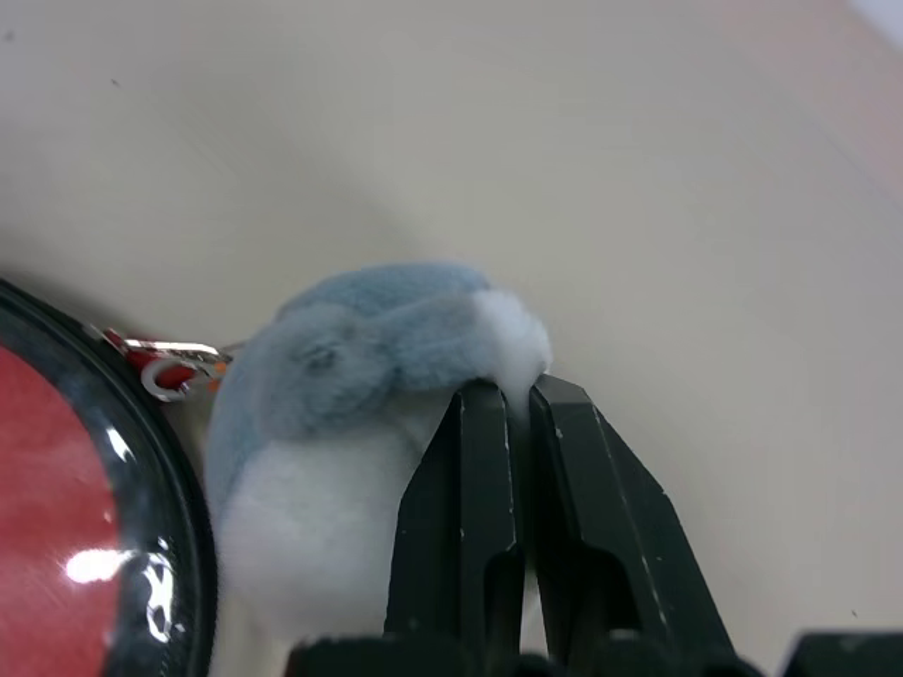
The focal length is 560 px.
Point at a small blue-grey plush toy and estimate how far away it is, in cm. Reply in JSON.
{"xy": [333, 398], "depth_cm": 8.6}
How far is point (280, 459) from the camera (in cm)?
8.8
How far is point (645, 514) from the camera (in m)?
0.064
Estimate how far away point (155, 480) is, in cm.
14.9
